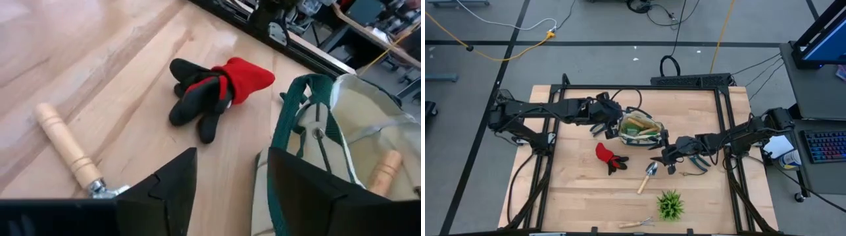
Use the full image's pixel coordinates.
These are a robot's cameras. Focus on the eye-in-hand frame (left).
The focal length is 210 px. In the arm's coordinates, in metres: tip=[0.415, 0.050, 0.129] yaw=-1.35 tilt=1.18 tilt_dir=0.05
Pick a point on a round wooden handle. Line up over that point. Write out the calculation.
Round wooden handle: at (66, 154)
Going straight down, the gripper lands at: (168, 231)
Error right in the image ≈ -0.104 m
Error up in the image ≈ 0.047 m
Image right, in the arm's axes = (cos(yaw), sin(yaw)) = (cos(-1.35), sin(-1.35)) = (0.219, -0.976)
Image up, in the arm's axes = (-sin(yaw), cos(yaw)) = (0.976, 0.219)
Move = error right × image right + error up × image up = -0.104 × (0.219, -0.976) + 0.047 × (0.976, 0.219) = (0.023, 0.112) m
Goal = tip + move = (0.415, 0.050) + (0.023, 0.112) = (0.438, 0.162) m
Length of the move = √(0.023² + 0.112²) = 0.114 m
Lined up already (within 0.02 m)? 0.114 ≥ 0.02, so no
